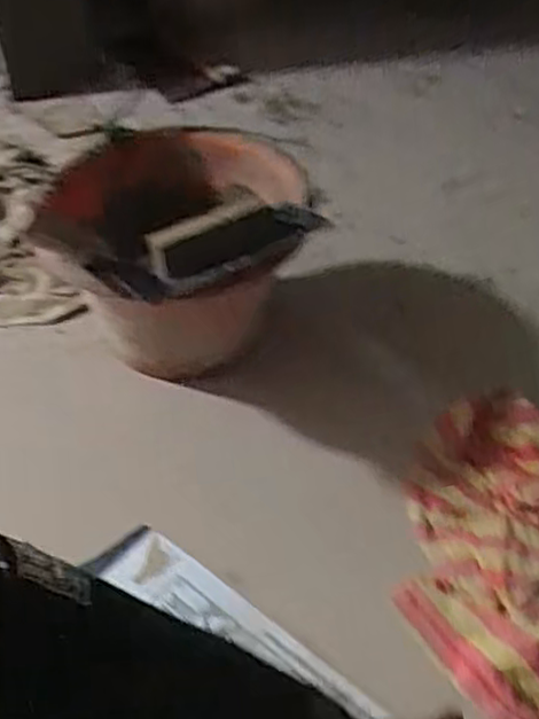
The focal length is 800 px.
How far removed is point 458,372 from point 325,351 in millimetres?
142

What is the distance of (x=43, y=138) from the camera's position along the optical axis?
1.08 m

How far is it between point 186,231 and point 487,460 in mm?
335

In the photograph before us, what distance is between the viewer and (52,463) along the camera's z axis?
2.824 ft

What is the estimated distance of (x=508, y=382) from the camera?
839 mm

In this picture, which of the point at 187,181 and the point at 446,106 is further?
the point at 446,106

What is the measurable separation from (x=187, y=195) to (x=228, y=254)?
18.4 cm

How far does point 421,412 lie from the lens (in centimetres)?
87.9

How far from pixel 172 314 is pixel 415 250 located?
0.45 m

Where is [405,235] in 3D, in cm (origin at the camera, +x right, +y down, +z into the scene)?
(16.3, -14.7, 102.0)

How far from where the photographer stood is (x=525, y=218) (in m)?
1.02

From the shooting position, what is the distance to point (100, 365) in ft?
2.72

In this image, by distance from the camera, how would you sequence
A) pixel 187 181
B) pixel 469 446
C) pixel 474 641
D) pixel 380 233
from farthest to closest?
pixel 380 233, pixel 187 181, pixel 469 446, pixel 474 641

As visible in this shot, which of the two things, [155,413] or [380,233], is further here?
[380,233]

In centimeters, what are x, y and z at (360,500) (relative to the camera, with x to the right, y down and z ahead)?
(8.0, 12.5, 70.3)

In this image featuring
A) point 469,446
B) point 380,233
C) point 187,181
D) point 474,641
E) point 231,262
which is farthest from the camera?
point 380,233

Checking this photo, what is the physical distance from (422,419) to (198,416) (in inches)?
10.01

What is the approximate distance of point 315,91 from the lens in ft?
3.75

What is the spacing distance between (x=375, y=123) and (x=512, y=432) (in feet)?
1.64

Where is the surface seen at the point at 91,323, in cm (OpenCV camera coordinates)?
(-19.1, -3.7, 85.6)

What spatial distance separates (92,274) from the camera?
0.68m

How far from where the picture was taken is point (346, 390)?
35.16 inches

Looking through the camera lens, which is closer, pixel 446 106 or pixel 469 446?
pixel 469 446
